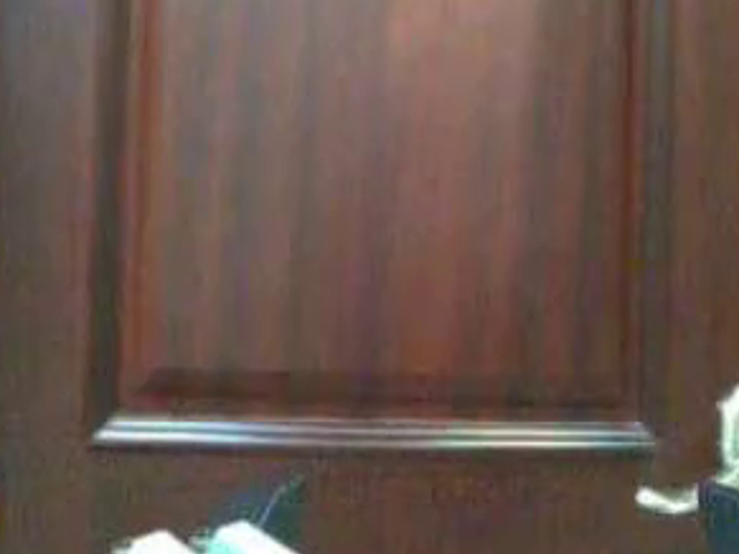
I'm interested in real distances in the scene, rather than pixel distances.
The distance of the spot at pixel (577, 202) from the spot at pixel (676, 74) is about 0.113 m.
Judging by eye, the spot at pixel (577, 202) is 0.644 m from the camera.
Looking through the camera, the spot at pixel (163, 67) is about 0.654 m away.
distance from the spot at pixel (270, 321) to the spot at pixel (184, 120) is roughly 0.133 m
The spot at pixel (163, 67) lies at a distance from the spot at pixel (496, 532) of about 0.369 m.
Looking through the camera, the spot at pixel (34, 329) is about 0.650 m away.
From the viewpoint of this photo, the spot at pixel (496, 532) is 0.635 m away.
